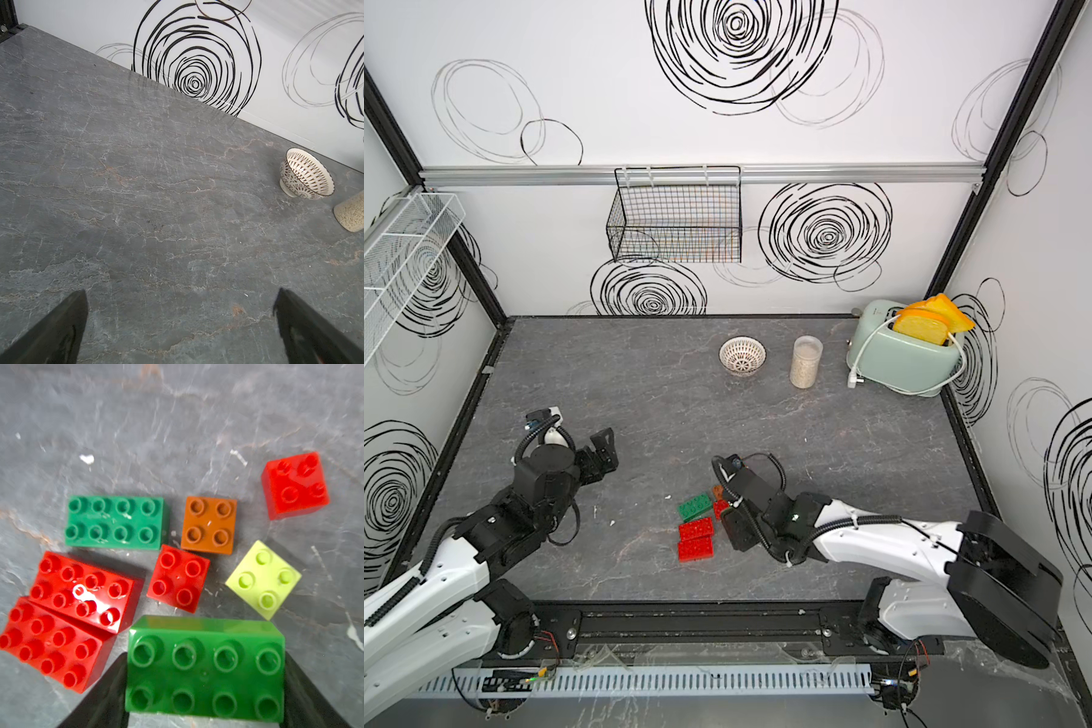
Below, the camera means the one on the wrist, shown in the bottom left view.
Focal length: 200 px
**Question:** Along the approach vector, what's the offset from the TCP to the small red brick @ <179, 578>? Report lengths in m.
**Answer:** 0.039 m

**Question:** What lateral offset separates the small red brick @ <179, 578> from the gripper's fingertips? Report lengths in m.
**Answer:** 0.016 m left

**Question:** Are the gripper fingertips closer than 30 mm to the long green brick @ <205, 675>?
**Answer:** yes

